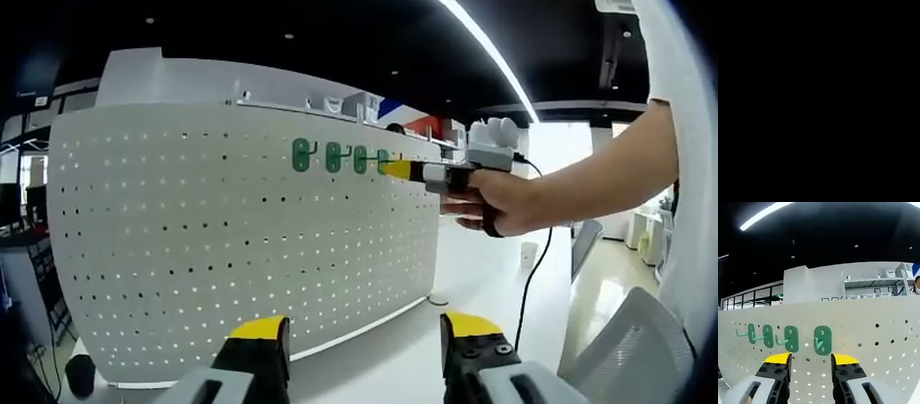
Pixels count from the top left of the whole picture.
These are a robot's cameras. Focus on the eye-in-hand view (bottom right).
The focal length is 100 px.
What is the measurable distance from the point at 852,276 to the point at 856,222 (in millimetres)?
1395

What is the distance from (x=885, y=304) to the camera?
12.5 centimetres

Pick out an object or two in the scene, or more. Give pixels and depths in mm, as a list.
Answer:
- white pegboard [852, 332]: 133 mm

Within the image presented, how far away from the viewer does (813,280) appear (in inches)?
112.96

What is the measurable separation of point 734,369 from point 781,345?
0.27m

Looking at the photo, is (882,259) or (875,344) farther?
(882,259)

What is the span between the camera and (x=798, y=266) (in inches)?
114.86

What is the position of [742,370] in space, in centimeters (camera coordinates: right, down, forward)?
(-21.1, 19.3, 18.6)

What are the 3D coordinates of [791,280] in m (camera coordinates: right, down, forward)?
(-0.785, -0.658, 2.886)

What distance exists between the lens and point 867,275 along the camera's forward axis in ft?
8.06

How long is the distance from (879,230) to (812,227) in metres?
1.45

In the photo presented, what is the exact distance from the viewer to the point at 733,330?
20.5 cm

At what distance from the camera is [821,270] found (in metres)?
2.85

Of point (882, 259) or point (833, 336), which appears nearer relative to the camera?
point (833, 336)

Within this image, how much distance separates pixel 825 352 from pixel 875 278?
7.430 ft

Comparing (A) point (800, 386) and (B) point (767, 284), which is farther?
(B) point (767, 284)

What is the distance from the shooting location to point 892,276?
194.5cm

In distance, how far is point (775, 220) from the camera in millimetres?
1411
